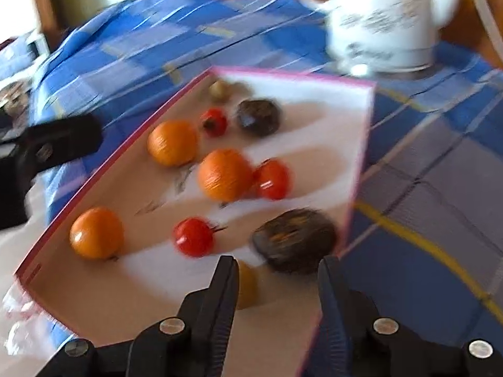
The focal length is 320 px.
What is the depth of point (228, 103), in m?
0.343
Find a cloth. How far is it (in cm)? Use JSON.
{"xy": [499, 223], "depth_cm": 20.8}
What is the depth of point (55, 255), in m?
0.187
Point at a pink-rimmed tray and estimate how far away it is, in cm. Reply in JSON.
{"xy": [105, 301], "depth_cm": 17.4}
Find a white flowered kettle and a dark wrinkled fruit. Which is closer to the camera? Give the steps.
White flowered kettle: pixel (385, 8), depth ≈ 31.9 cm
Dark wrinkled fruit: pixel (300, 237), depth ≈ 17.1 cm
Depths: 17.1 < 31.9
Closer to the camera: dark wrinkled fruit
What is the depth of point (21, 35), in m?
1.570
